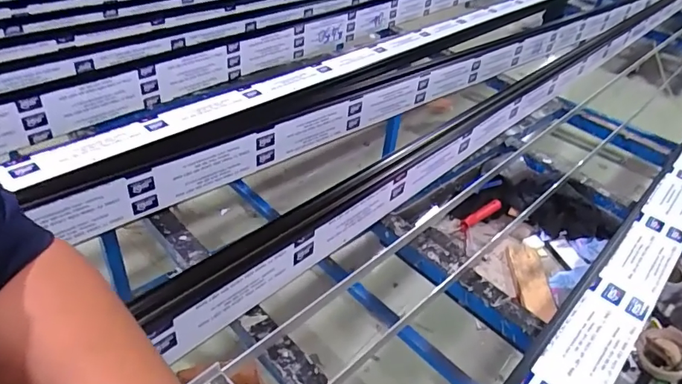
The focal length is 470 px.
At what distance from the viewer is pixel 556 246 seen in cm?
104.9

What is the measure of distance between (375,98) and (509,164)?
37.4cm

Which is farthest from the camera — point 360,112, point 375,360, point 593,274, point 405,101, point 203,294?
point 375,360

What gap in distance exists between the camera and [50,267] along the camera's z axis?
306 mm

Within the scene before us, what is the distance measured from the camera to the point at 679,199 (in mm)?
986

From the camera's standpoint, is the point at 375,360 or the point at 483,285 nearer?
the point at 483,285

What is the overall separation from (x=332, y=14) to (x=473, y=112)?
70.5 cm

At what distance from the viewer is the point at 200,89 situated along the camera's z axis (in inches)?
49.26

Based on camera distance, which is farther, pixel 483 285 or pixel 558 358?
pixel 483 285

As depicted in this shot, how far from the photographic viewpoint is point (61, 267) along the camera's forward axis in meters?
0.310

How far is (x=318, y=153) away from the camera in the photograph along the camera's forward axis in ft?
9.303

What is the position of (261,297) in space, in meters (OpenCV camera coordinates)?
(-0.123, 0.163, 0.735)

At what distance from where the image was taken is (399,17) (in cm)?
182.8

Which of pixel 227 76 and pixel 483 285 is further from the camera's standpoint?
pixel 227 76

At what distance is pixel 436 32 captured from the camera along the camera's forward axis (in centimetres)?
165.5

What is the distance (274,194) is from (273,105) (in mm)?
1202

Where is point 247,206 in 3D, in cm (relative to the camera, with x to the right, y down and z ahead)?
(-41.1, 6.4, 209.7)

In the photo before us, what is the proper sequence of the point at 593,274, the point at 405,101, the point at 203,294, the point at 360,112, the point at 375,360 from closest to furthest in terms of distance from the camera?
the point at 203,294, the point at 593,274, the point at 360,112, the point at 405,101, the point at 375,360

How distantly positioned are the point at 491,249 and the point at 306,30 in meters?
0.893

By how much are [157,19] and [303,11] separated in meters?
0.447

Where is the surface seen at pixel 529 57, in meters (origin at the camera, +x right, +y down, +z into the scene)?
(0.692, -0.495, 1.683)

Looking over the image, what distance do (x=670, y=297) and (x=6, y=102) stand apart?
1377mm

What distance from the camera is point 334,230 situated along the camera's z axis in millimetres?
809
